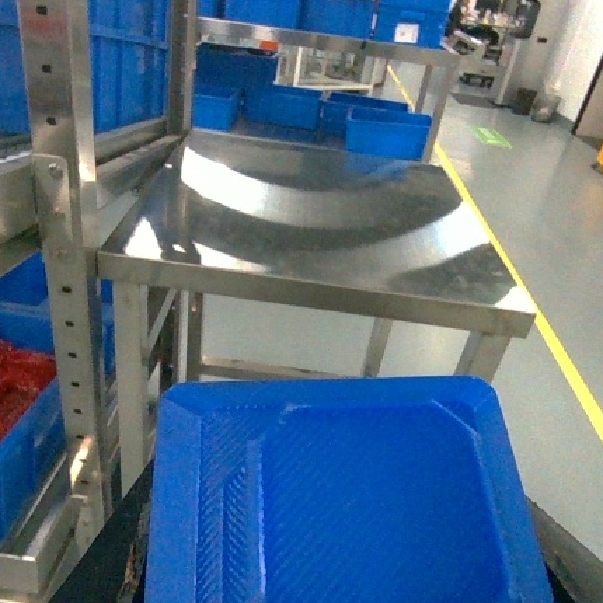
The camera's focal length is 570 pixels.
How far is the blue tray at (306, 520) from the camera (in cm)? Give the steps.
True span: about 4.5 cm
Edge pixels: (150, 520), (530, 520)
Apparent span = 530 - 150 = 380 px
Distance = focal length * true span / apparent span = 570 * 4.5 / 380 = 6.8 cm
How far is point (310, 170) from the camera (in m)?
1.088
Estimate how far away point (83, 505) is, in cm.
91.0
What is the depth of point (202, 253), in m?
0.728
